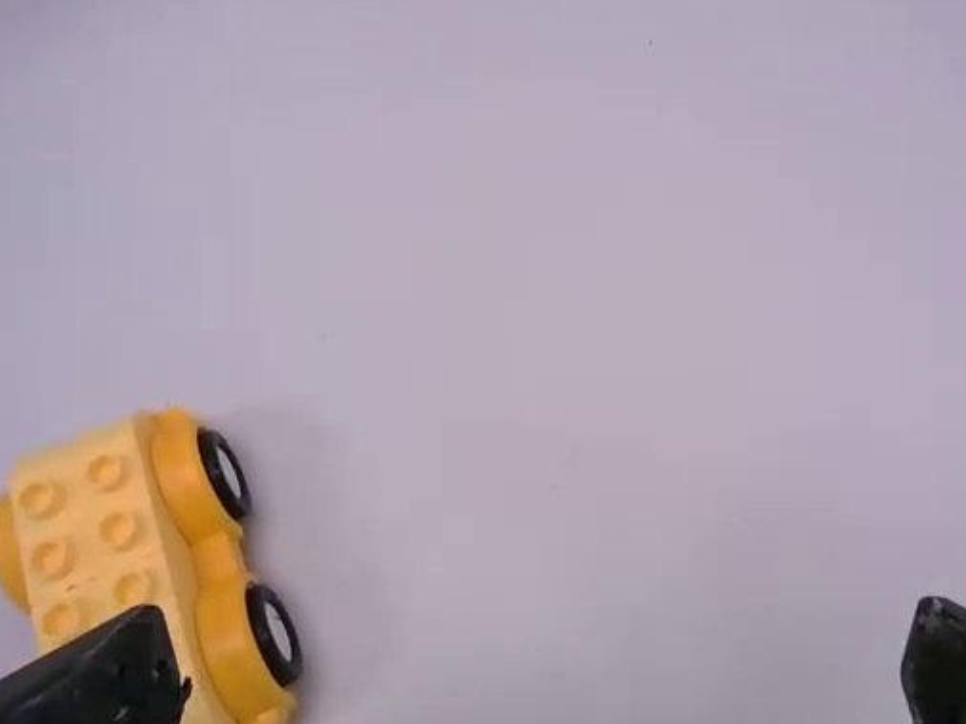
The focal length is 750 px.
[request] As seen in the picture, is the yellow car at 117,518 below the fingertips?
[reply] No.
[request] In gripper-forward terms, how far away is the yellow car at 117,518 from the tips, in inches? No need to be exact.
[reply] 3 inches forward.
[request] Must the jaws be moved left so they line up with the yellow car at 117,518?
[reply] Yes.
